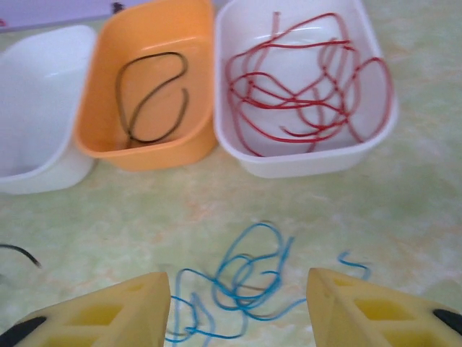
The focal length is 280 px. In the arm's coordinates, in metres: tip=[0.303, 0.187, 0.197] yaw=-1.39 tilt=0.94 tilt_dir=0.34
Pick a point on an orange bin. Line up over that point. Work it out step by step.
Orange bin: at (174, 27)
Spot straight below the gripper: (283, 307)
Gap right in the image ≈ -0.118 m
Gap up in the image ≈ 0.374 m
Image right, in the arm's axes = (cos(yaw), sin(yaw)) = (cos(-1.39), sin(-1.39)) = (0.180, -0.984)
Image up, in the arm's axes = (-sin(yaw), cos(yaw)) = (0.984, 0.180)
Move = gap right × image right + gap up × image up = -0.118 × (0.180, -0.984) + 0.374 × (0.984, 0.180) = (0.347, 0.183) m
New position = tip + move = (0.303, 0.187) + (0.347, 0.183) = (0.650, 0.370) m
Distance to move = √(0.347² + 0.183²) = 0.392 m
Already lined up (within 0.02 m)? 0.392 ≥ 0.02, so no
